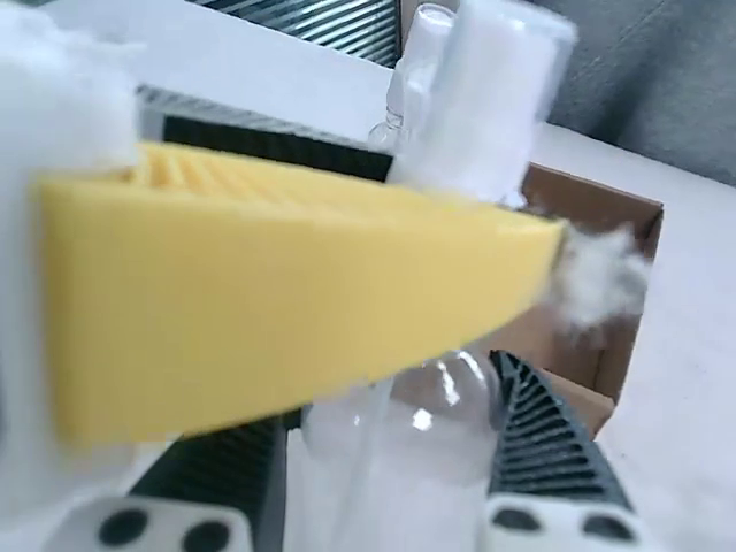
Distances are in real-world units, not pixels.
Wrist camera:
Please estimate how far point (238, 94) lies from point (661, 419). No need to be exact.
around 45 centimetres
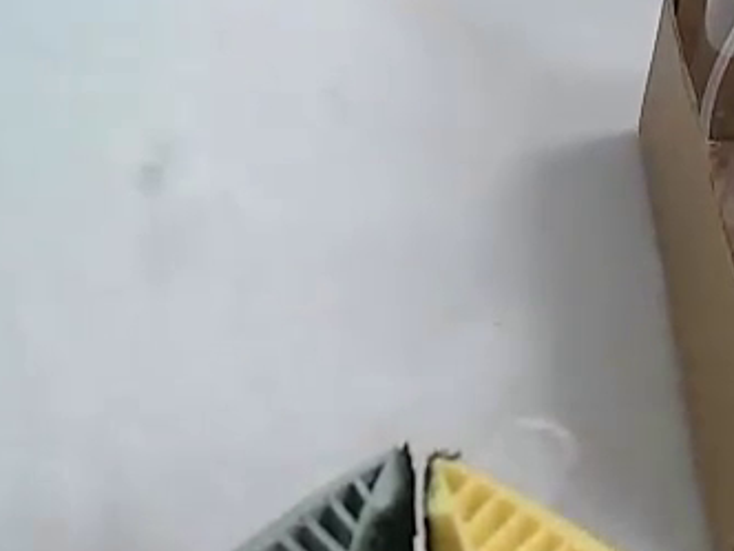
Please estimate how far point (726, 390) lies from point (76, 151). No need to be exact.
around 19 centimetres
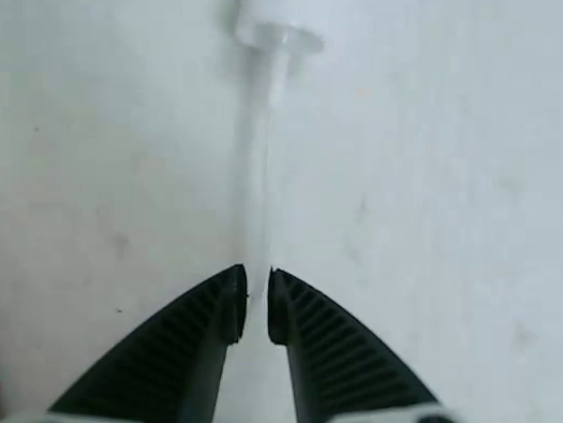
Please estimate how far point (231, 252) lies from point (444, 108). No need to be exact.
around 8 centimetres
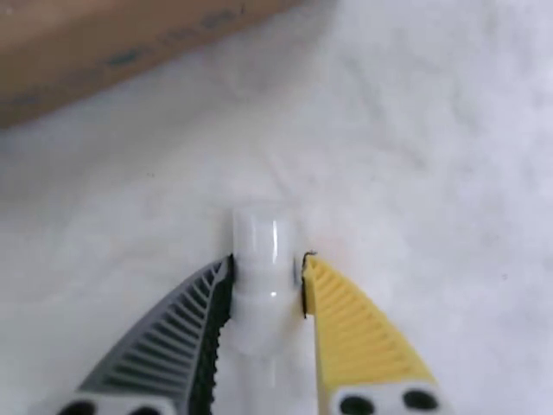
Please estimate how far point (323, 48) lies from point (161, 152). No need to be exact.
around 6 centimetres
